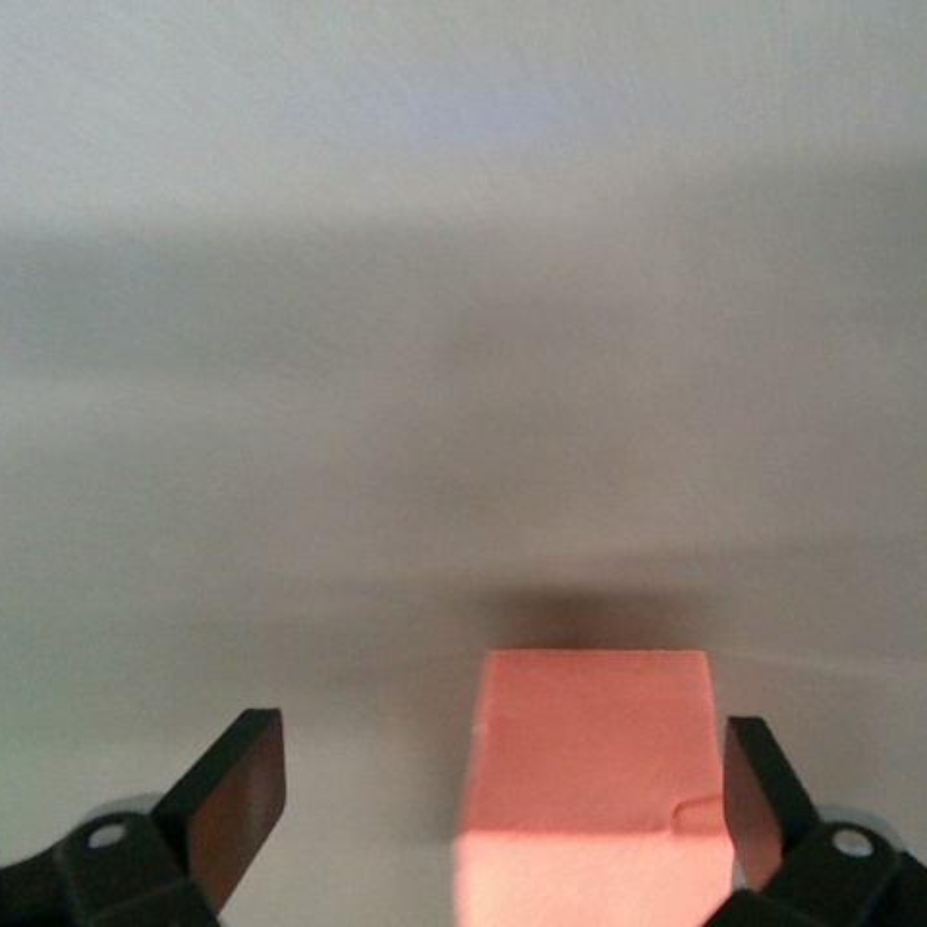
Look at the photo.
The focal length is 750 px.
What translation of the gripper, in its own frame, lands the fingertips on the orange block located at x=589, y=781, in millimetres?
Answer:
19mm to the right; 8mm down; 4mm forward
